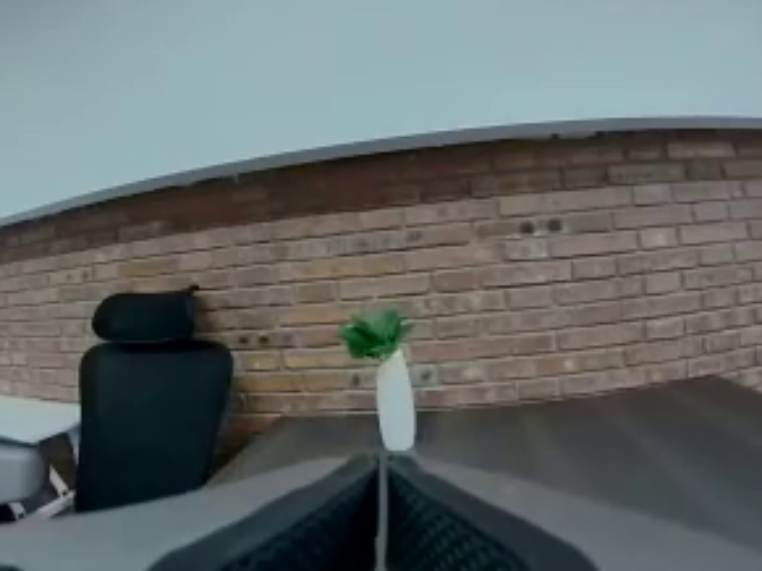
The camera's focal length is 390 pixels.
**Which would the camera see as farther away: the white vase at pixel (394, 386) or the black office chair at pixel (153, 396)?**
The black office chair

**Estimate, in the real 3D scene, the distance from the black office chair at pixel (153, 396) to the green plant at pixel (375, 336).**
Roughly 64.3 cm

